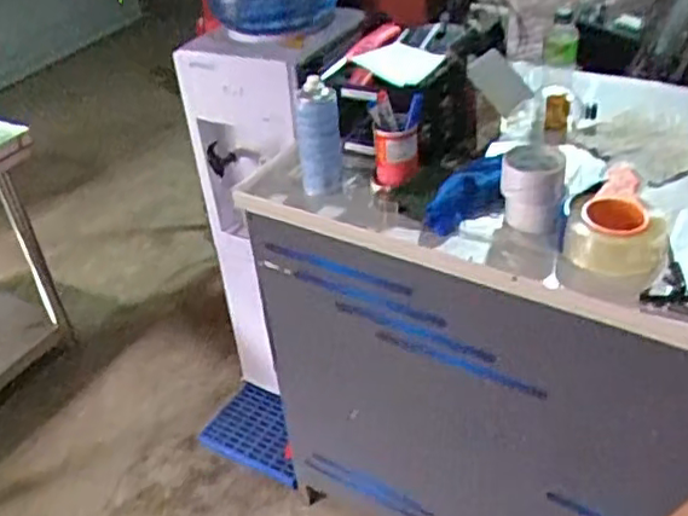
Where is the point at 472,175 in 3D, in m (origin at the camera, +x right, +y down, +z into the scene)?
(0.183, -0.118, 1.043)

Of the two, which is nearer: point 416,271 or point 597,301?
point 597,301

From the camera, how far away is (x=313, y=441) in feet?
5.19

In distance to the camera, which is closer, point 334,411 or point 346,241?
point 346,241

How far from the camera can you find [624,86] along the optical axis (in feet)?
4.46

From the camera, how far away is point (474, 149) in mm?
1172

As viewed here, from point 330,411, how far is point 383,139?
2.057 feet

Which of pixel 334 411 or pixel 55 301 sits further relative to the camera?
pixel 55 301

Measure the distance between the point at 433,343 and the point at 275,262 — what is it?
0.32m

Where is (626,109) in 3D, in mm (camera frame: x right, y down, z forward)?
(486, -256, 1262)

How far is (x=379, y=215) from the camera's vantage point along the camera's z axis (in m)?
1.09

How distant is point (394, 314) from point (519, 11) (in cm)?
130.6

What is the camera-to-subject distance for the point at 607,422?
3.351ft

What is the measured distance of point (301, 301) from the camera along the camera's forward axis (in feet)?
4.29

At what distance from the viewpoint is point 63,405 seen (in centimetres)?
221.1

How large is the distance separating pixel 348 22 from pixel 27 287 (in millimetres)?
1572

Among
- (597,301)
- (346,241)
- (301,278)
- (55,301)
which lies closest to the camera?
(597,301)

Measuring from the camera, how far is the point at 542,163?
3.363ft

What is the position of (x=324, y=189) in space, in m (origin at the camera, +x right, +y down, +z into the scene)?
(-0.032, -0.112, 1.173)

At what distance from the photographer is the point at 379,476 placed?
4.981ft

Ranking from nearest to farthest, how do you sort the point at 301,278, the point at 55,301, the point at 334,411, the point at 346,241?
the point at 346,241, the point at 301,278, the point at 334,411, the point at 55,301

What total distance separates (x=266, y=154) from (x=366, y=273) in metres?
0.45

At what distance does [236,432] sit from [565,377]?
1112mm
